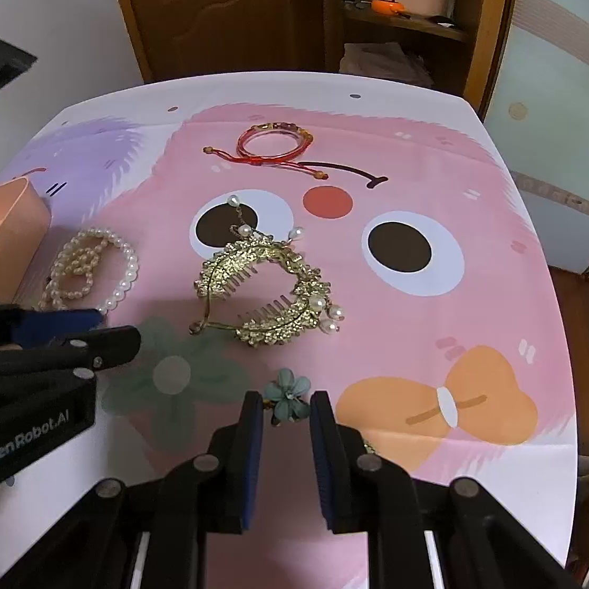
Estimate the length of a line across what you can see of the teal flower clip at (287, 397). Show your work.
True size: about 2.2 cm
Opposite edges: (282, 368), (292, 421)
Size in pixels = sqrt((292 - 282)^2 + (421 - 368)^2) = 54 px
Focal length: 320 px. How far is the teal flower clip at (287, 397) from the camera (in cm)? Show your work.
Depth = focal length * true size / size in pixels = 320 * 2.2 / 54 = 13.0 cm
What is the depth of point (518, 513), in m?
0.108
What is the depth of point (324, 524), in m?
0.119
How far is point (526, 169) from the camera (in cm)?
65.0
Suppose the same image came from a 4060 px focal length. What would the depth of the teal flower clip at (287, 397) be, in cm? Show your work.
Depth = focal length * true size / size in pixels = 4060 * 2.2 / 54 = 165.4 cm
